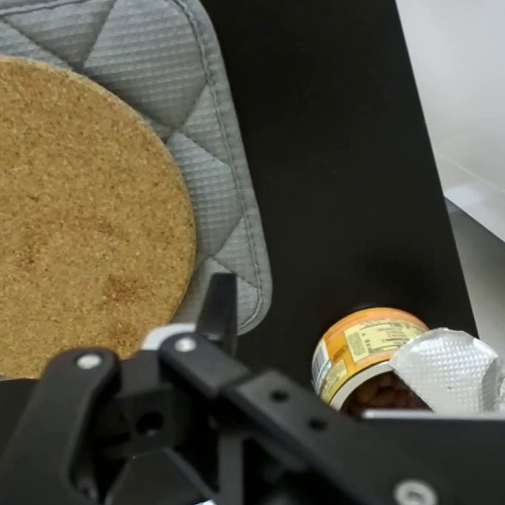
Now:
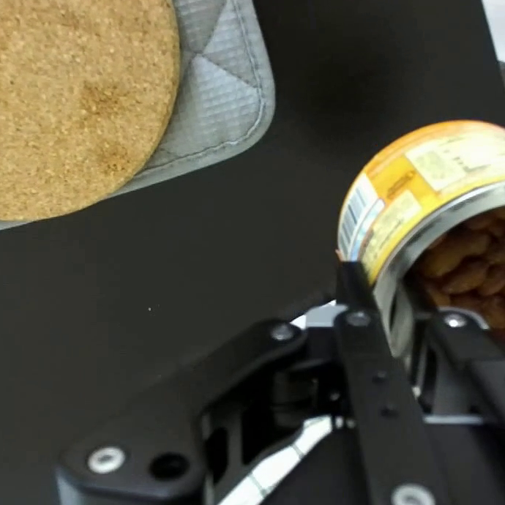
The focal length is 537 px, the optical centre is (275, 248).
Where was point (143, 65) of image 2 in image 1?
[162, 267]
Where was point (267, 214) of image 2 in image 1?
hidden
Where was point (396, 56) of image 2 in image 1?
[379, 271]
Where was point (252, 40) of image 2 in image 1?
[257, 251]
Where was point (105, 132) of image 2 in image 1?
[120, 314]
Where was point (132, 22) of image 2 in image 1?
[159, 234]
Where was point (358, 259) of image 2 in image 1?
moved
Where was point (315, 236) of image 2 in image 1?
hidden
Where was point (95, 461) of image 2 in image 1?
on the gripper
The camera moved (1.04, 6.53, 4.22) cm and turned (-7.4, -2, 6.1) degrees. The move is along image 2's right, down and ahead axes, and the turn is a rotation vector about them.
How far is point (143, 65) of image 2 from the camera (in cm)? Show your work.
Match in image 1: (162, 267)
Lens distortion: small
Corrected for the turn = (162, 267) rotated by (7.4, 2, -6.1) degrees = (180, 209)
Parallax in y = 209 - 65 = 144 px
Pixels from centre = 209 - 248 = -39 px
Depth = (focal length · move down - pixels from centre · move ahead) / parallax = (537 · 6.53 - (-39) · 4.22) / 144 = (3506.61 - (-164.58)) / 144 = 3671.19 / 144 = 25.5 cm
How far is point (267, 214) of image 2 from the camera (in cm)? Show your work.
Match in image 1: hidden, so can't triangulate
Depth by eye ≈ 31.7 cm
